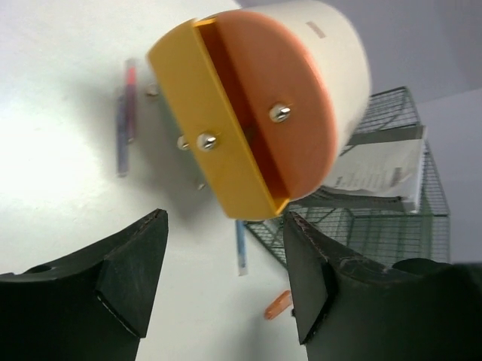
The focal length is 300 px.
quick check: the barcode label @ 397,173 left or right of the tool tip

right

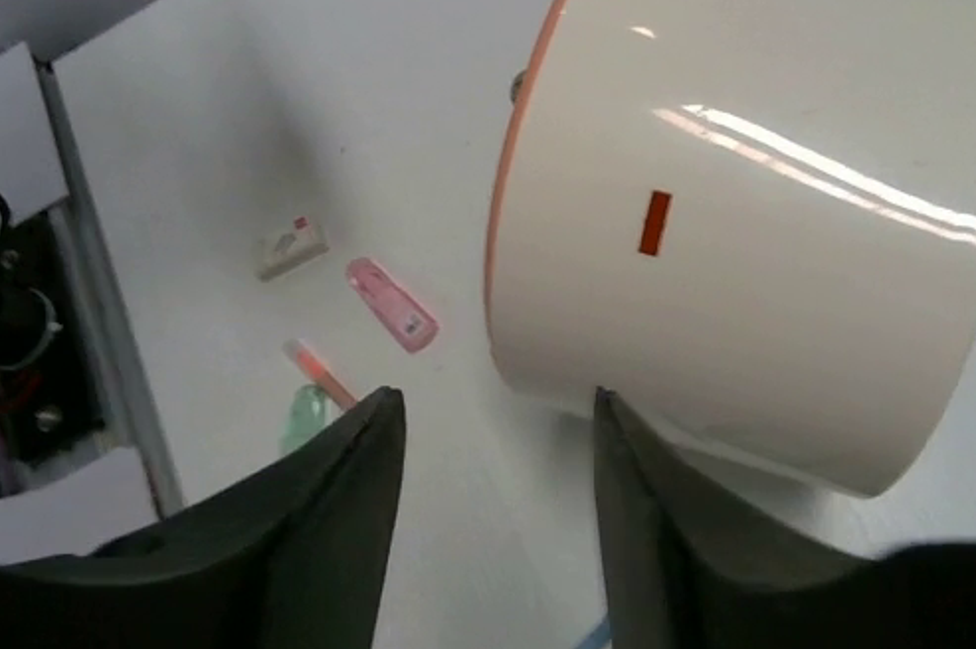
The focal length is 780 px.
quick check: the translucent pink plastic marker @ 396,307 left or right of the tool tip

left

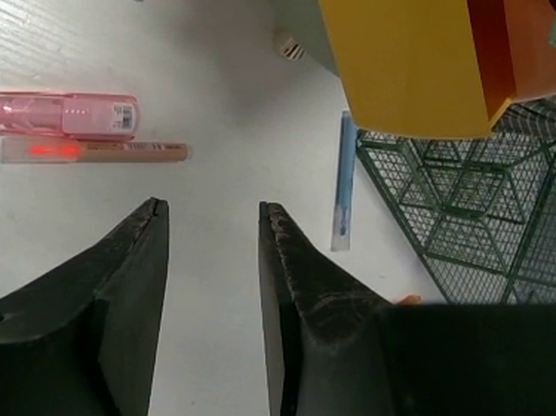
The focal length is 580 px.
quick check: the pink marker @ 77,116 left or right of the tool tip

left

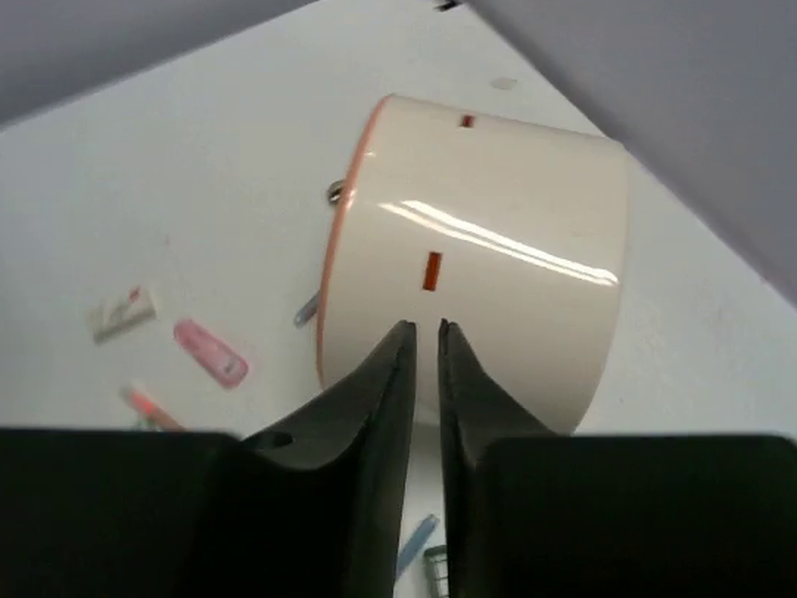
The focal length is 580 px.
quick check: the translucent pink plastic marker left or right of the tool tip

left

